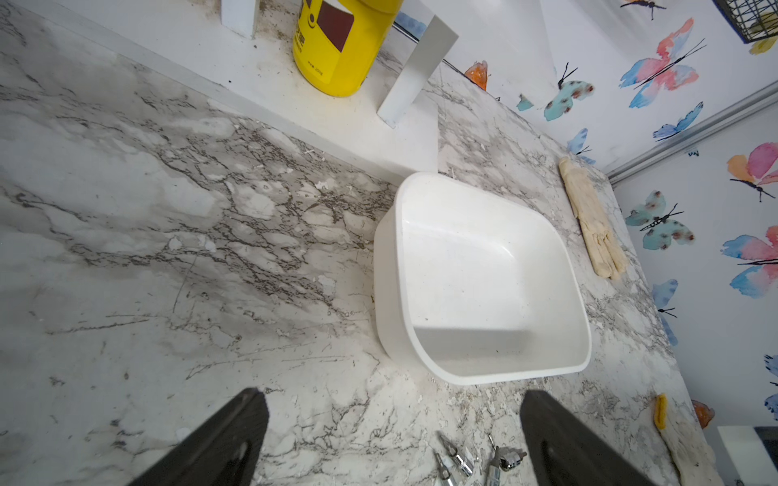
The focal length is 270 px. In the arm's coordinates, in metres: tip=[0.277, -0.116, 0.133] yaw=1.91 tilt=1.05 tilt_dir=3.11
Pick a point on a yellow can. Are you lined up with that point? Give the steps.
Yellow can: pixel (341, 41)
Spot straight below the gripper: (298, 399)
Error right in the picture ≈ -0.023 m, after correcting for the viewing angle (in raw pixels, the point is right of the landing spot)
Error up in the picture ≈ 0.247 m
Picture right, in the arm's axes = (cos(yaw), sin(yaw)) = (cos(1.91), sin(1.91)) = (-0.333, 0.943)
Picture up, in the arm's axes = (-sin(yaw), cos(yaw)) = (-0.943, -0.333)
Move = error right × picture right + error up × picture up = -0.023 × (-0.333, 0.943) + 0.247 × (-0.943, -0.333) = (-0.225, -0.104) m
New position = tip + move = (0.277, -0.116) + (-0.225, -0.104) = (0.052, -0.220) m
Length of the move = √((-0.225)² + (-0.104)²) = 0.248 m
Lined up (within 0.02 m)? 0.248 ≥ 0.02, so no
